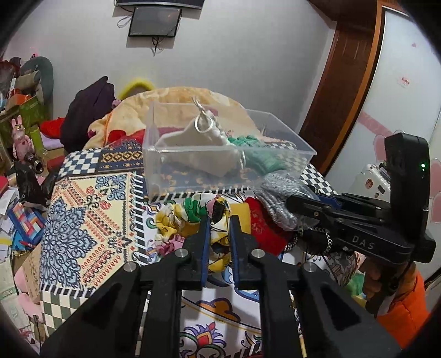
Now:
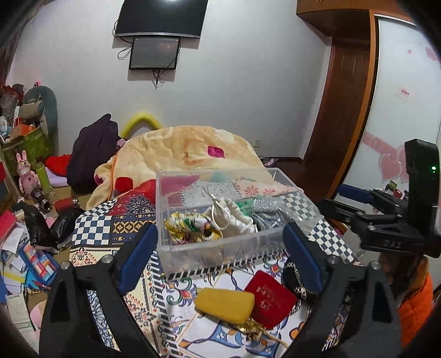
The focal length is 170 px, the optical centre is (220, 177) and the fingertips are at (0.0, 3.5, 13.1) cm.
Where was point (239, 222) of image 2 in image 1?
[224, 137]
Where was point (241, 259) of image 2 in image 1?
[230, 187]
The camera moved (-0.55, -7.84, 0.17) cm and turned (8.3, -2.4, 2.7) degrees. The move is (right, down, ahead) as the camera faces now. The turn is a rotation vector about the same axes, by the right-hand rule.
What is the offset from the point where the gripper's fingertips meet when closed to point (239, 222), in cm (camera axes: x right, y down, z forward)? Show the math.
Same point in image 1: (224, 137)
Lens distortion: small
Corrected for the turn = (224, 137) rotated by (-8.3, 2.4, -2.7) degrees = (230, 162)
Parallax in y = 162 - 222 = -60 px
Pixels from centre = 162 - 177 = -15 px
Depth = (focal length * move down - pixels from centre * move ahead) / parallax = (170 * (-7.84) - (-15) * 0.17) / (-60) = (-1332.8 - (-2.55)) / (-60) = -1330.25 / (-60) = 22.2 cm
Right of the camera ~ 2.6 cm
Down from the camera ~ 6.0 cm
Offset = (right, down, depth) - fingertips = (2.6, 6.0, 22.2) - (0.0, 3.5, 13.1) = (2.6, 2.5, 9.1) cm
Between the fingers? no
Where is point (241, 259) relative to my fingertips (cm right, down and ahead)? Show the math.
Same point in image 1: (230, 187)
Lens distortion: too large to triangulate
Depth by eye ~ 23.6 cm
Right of the camera ~ 3.1 cm
Down from the camera ~ 12.4 cm
Offset = (right, down, depth) - fingertips = (3.1, 12.4, 23.6) - (0.0, 3.5, 13.1) = (3.1, 8.9, 10.5) cm
Between the fingers? no
